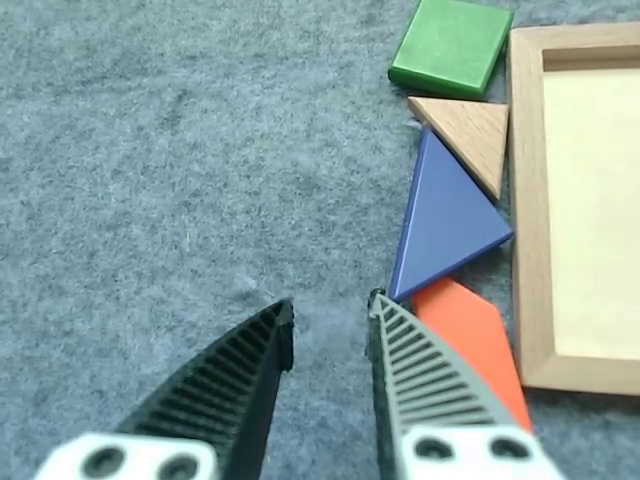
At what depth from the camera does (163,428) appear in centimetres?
8.0

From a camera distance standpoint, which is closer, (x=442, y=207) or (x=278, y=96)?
(x=442, y=207)

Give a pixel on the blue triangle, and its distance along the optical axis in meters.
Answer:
[445, 221], 0.143 meters

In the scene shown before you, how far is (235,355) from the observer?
0.102 meters

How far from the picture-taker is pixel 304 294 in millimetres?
159

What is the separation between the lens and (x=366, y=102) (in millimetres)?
171

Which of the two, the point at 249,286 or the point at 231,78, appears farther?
the point at 231,78

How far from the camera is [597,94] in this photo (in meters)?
0.154

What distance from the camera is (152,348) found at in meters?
0.164

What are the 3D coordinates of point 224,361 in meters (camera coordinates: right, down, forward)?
(-0.021, 0.026, 0.099)

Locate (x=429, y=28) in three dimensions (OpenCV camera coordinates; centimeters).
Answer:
(4.0, -7.7, 16.5)

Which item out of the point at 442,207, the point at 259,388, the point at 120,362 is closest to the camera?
the point at 259,388

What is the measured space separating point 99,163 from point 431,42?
0.464 ft

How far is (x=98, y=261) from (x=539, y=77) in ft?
0.574

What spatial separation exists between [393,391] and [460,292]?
0.065m

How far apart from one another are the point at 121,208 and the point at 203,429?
12.8 cm

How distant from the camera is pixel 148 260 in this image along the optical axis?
0.570ft

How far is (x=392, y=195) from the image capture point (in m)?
0.161
